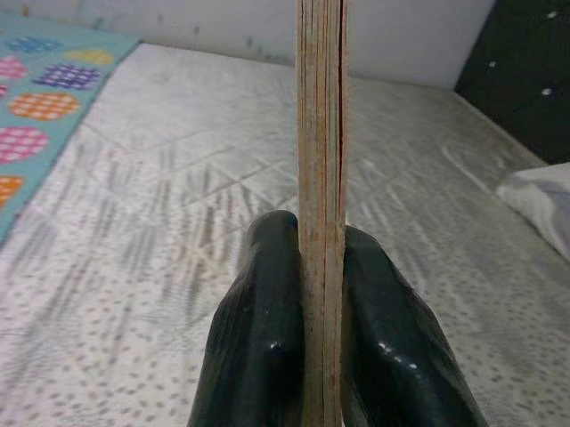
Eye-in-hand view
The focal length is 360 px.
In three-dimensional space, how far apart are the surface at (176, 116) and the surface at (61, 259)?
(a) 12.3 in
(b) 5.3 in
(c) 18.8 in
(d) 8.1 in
(c) 18.8 in
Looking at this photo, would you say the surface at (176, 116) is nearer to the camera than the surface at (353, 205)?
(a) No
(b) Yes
(a) No
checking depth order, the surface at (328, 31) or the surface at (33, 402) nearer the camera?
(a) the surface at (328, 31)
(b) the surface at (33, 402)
(a) the surface at (328, 31)
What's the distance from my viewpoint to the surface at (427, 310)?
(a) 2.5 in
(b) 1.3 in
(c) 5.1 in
(a) 2.5 in
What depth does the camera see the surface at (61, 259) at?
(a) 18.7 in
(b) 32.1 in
(a) 18.7 in
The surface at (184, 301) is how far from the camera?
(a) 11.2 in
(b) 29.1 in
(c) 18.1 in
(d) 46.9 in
(c) 18.1 in
